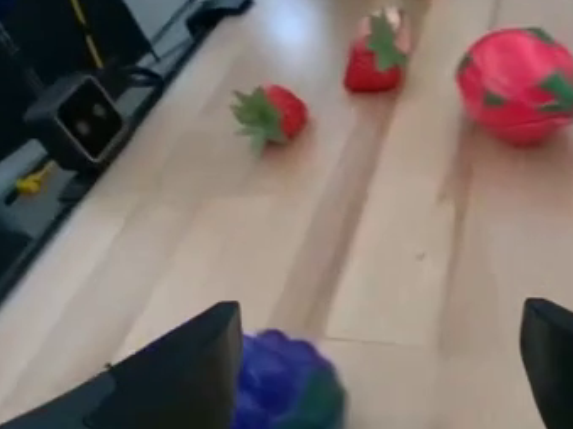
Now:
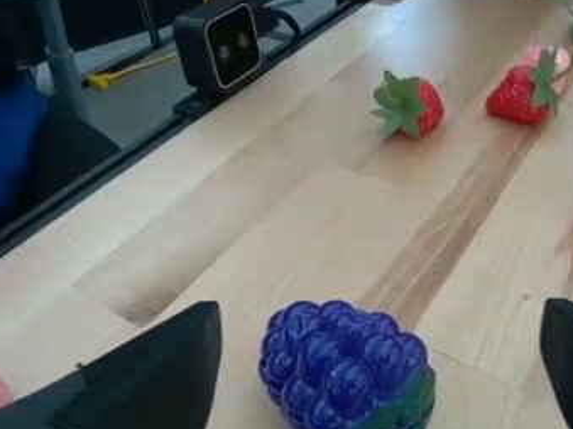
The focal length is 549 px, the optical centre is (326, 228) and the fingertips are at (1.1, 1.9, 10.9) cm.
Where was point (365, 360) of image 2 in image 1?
[254, 386]
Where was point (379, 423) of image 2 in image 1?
out of view
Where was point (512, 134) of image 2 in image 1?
[376, 103]
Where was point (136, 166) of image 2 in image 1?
[39, 265]
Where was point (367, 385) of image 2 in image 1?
[261, 408]
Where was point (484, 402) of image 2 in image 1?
[403, 373]
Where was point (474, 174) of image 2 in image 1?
[348, 155]
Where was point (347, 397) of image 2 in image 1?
[245, 426]
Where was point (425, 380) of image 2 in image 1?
[322, 378]
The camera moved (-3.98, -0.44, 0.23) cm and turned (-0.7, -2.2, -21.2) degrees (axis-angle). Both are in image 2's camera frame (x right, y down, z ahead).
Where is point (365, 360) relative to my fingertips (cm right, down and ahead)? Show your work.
Same point in image 1: (254, 386)
Lens distortion: small
Corrected for the turn = (254, 386) rotated by (0.7, 2.2, 21.2) degrees = (225, 345)
Parallax in x = 225 - 365 = -140 px
Pixels from centre = 225 - 326 = -101 px
Depth = (focal length × move right - pixels from centre × move ahead) / parallax = (549 × (-3.98) - (-101) × 0.23) / (-140) = (-2185.02 - (-23.23)) / (-140) = -2161.79 / (-140) = 15.4 cm
Right of the camera = (x - centre x) × depth / focal length = (365 - 326) × 15.4 / 549 = 1.1 cm
Down from the camera = (y - centre y) × depth / focal length = (360 - 228) × 15.4 / 549 = 3.7 cm
From the fingertips = (right, down, depth) - fingertips = (1.1, 3.7, 15.4) - (1.1, 1.9, 10.9) = (0.0, 1.8, 4.5) cm
Is that point where the fingertips would close? no
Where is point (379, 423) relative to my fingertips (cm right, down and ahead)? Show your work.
Same point in image 1: out of view, so can't triangulate
Depth ≈ 15.0 cm
Right of the camera = (x - centre x) × depth / focal length = (379 - 326) × 15.0 / 549 = 1.4 cm
Down from the camera = (y - centre y) × depth / focal length = (423 - 228) × 15.0 / 549 = 5.3 cm
From the fingertips = (right, down, depth) - fingertips = (1.4, 5.3, 15.0) - (1.1, 1.9, 10.9) = (0.3, 3.4, 4.1) cm
Is that point where the fingertips would close? no
